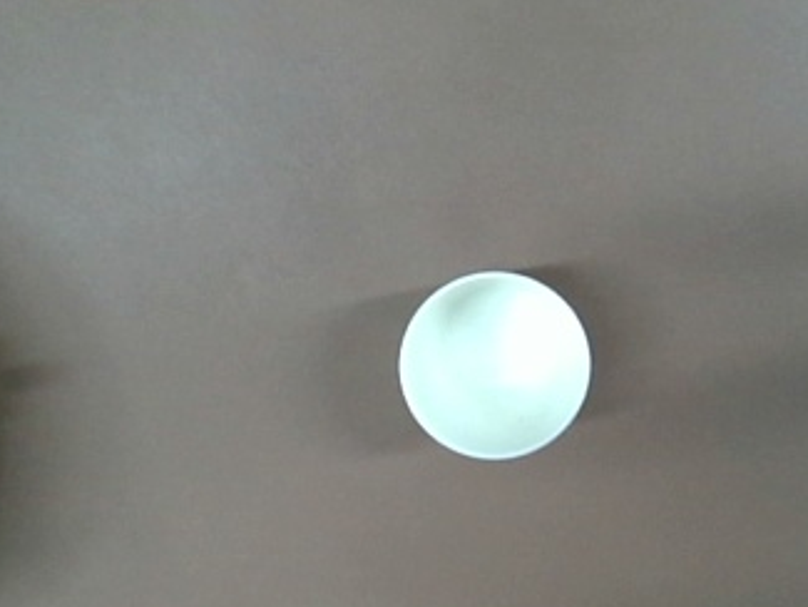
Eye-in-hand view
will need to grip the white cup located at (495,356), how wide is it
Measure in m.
approx. 0.081 metres
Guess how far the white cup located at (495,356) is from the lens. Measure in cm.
approx. 42.4 centimetres
